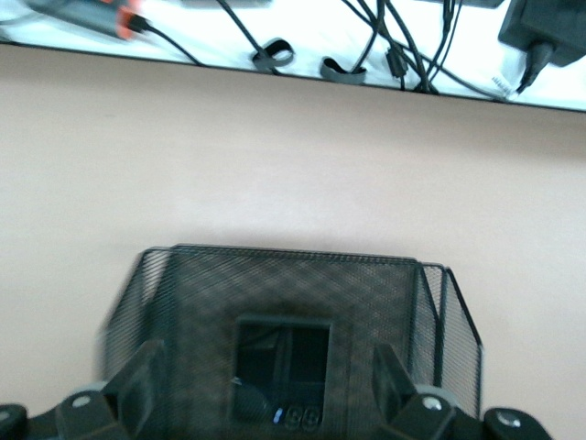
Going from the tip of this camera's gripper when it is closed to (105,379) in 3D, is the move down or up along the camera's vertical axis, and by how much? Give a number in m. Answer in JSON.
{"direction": "down", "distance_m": 0.040}

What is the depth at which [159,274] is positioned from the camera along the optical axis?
31.8cm

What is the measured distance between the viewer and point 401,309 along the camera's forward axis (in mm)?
354

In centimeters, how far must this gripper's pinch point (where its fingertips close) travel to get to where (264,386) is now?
20.8

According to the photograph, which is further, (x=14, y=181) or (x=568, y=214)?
(x=568, y=214)

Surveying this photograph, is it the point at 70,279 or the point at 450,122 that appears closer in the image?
the point at 70,279

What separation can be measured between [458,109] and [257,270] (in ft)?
0.871

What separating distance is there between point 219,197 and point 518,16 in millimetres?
341

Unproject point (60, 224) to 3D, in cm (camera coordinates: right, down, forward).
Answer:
(-22.6, 0.3, 33.9)

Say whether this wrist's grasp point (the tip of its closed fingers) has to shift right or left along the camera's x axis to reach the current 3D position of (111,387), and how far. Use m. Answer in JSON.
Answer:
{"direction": "left", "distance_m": 0.049}

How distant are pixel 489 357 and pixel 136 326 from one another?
0.342m

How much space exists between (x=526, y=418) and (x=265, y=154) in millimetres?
300

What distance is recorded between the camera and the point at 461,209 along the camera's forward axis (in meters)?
0.366

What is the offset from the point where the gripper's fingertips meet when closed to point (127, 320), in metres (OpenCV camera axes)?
(-0.108, 0.010, 0.085)

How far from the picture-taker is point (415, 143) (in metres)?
0.364

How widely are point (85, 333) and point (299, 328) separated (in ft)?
0.677

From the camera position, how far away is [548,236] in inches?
14.62

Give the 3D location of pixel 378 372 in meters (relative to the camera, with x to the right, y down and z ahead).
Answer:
(0.032, 0.058, 0.136)

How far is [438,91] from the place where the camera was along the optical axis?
14.43 inches

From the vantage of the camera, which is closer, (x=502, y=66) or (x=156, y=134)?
(x=156, y=134)

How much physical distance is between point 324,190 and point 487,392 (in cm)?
26.9

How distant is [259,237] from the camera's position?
13.79 inches

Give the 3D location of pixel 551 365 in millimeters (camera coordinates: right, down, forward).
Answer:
(269, 151, 368)

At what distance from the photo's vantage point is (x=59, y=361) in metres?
0.335

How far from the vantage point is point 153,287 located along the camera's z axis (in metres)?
0.303
